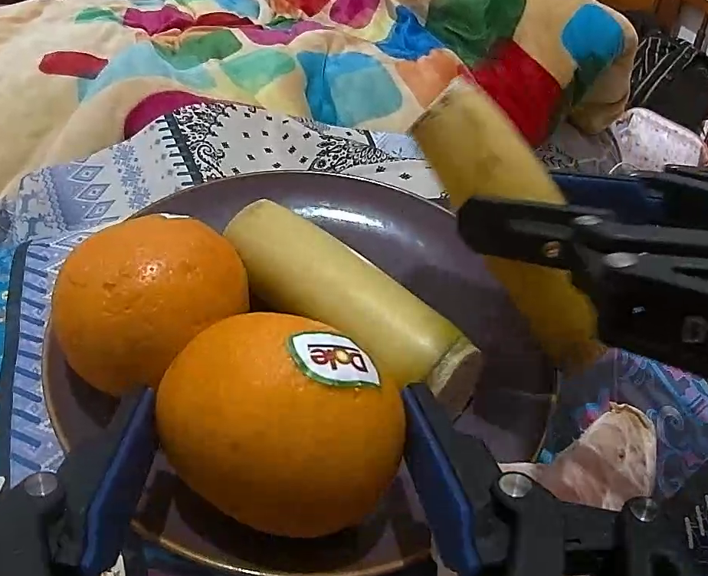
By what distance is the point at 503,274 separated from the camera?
6.16 inches

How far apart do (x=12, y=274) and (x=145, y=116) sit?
0.673 feet

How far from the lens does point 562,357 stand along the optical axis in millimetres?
156

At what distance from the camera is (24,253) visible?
19.3 cm

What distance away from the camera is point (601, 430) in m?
0.14

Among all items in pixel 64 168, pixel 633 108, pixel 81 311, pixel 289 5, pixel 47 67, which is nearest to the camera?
pixel 81 311

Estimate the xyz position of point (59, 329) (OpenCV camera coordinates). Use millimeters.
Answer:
(-87, 13, 121)

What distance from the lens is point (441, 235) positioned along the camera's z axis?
0.22 m

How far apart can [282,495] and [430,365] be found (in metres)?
0.07

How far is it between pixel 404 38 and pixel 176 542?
693 millimetres

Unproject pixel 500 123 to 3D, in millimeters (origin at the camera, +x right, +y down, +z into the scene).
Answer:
(52, -55, 149)

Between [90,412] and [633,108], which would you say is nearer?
[90,412]

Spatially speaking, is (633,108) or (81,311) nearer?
(81,311)

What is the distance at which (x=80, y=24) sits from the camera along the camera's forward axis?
1.762 feet

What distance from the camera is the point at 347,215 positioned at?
232 mm

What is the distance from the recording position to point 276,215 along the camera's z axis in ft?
0.60

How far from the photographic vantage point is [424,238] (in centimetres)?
22.5

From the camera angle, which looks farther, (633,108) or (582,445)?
(633,108)

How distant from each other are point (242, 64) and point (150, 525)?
49.6 cm

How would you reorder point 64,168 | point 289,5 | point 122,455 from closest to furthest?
point 122,455, point 64,168, point 289,5

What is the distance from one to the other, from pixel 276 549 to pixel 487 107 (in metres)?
0.15

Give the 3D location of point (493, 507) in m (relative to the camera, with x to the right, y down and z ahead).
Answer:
(0.025, 0.038, 0.073)

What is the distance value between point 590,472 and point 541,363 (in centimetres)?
5.1
